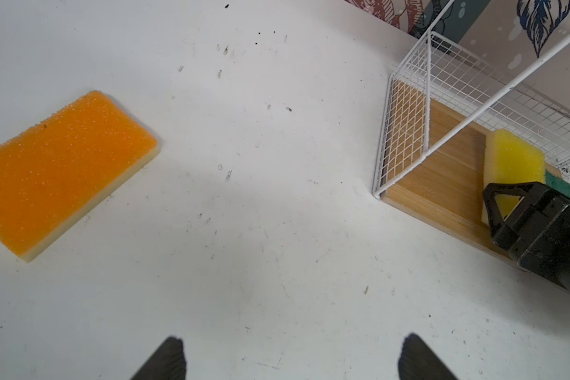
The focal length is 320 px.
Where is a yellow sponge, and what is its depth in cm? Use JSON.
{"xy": [515, 160], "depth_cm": 38.4}
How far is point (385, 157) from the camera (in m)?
0.356
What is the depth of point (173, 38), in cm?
34.9
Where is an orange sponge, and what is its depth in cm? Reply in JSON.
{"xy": [37, 182], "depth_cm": 21.6}
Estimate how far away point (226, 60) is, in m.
0.360
